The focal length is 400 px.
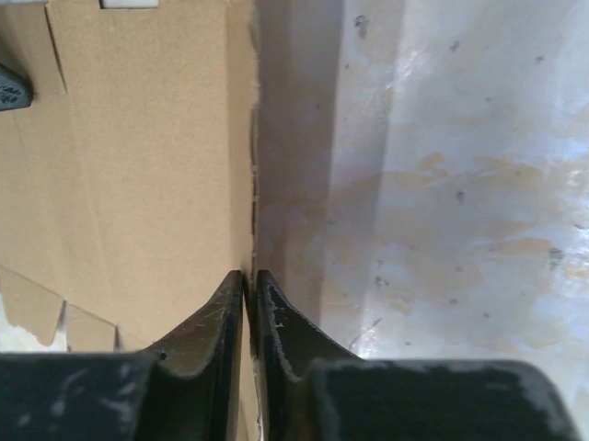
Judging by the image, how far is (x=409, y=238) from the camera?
13.3cm

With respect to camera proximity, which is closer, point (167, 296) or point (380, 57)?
point (380, 57)

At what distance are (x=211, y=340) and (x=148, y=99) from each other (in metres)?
0.112

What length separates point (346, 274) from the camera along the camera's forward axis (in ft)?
0.491

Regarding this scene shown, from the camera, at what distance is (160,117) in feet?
0.510

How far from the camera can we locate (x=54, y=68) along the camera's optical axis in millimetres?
173

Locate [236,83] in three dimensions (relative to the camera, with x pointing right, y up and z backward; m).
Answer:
(-0.020, 0.047, -0.134)

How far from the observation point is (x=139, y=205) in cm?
18.2

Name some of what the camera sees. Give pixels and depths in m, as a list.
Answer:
- cardboard [138,165]: 0.172 m

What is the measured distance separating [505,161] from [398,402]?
0.324 ft

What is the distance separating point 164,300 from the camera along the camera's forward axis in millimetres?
202

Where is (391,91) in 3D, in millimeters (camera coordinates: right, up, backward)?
(28, 37, -118)

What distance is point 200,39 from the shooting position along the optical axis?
134 mm

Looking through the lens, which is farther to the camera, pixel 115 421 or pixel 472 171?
pixel 472 171

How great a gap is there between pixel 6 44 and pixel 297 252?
175 mm

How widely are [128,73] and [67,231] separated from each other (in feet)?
0.372

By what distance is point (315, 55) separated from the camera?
0.403 ft

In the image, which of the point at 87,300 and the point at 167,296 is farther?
the point at 87,300
